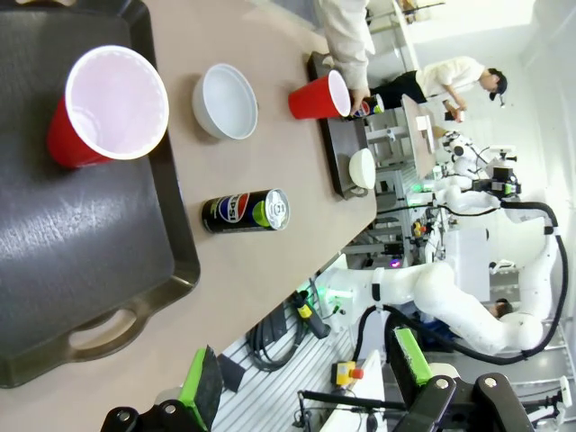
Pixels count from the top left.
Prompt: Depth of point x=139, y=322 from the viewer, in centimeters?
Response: 30.7 centimeters

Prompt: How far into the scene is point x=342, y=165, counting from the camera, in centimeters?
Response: 87.2 centimeters

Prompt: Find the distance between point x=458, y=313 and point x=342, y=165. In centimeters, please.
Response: 53.1 centimeters

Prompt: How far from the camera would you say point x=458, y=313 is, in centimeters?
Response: 80.2 centimeters

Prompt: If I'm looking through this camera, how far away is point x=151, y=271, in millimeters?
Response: 359 millimeters

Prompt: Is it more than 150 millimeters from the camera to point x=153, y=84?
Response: yes

